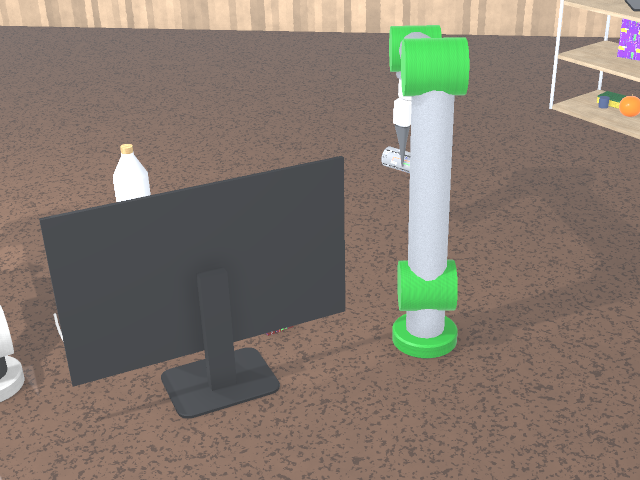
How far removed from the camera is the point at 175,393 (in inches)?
71.56

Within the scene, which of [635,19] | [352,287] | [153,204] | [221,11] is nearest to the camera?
[153,204]

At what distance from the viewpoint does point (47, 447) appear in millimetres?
1698

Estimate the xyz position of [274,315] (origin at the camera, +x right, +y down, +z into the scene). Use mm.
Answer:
(-95, 157, 1839)

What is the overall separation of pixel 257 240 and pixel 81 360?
40.8 centimetres

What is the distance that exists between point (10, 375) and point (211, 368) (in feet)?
1.407

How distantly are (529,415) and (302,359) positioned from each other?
0.495m

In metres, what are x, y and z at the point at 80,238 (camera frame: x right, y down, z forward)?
(-0.429, -0.003, 1.580)

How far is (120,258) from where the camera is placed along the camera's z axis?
1631 mm

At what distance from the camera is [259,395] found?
5.935 feet

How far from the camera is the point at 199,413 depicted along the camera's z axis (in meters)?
1.763

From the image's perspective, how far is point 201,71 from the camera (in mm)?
3726

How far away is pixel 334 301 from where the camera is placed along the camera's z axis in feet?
6.206

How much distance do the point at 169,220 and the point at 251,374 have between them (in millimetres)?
416

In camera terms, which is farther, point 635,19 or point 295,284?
point 635,19

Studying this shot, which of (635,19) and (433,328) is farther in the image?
(635,19)

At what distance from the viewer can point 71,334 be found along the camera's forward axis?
5.433 feet
